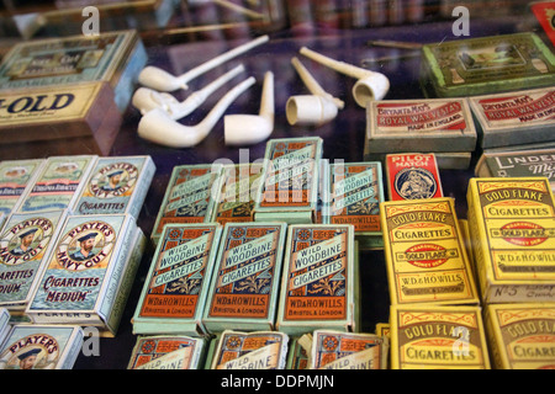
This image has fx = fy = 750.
1. For a two-finger grasp, how wide is the paper packaging seen at (x=89, y=273)? [meters] Return JSON.
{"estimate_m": 0.055}
2. For a two-finger grasp, how wide is the printed label seen at (x=426, y=253)? [meters] Return JSON.
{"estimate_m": 0.044}
3. Which lies at the greater depth: the white clay pipe seen at (x=183, y=80) or the printed label seen at (x=426, y=253)? Return JSON.
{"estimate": "white clay pipe"}
4. Determine the length of the circular emblem on packet seen at (x=85, y=245). [meters] Return JSON.
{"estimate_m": 0.041}
5. Can u tell how long the paper packaging seen at (x=89, y=273) is
[meters] Return JSON.
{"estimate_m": 0.082}
